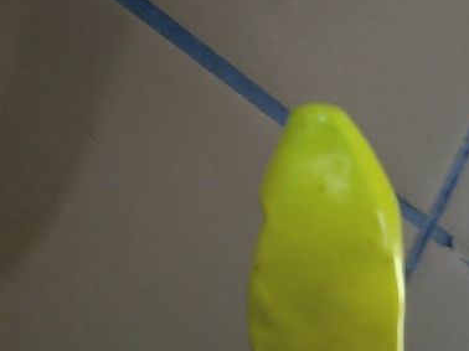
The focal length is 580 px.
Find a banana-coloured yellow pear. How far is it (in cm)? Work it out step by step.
Location: (325, 302)
Endpoints: (257, 248), (401, 248)
Size in the image = 401 - 257 = 144 px
Physical size: about 3.3 cm
Depth = focal length * physical size / size in the image = 580 * 3.3 / 144 = 13.3 cm
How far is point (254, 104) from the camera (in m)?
0.309
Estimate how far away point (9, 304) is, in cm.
25.7
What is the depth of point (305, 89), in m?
0.323
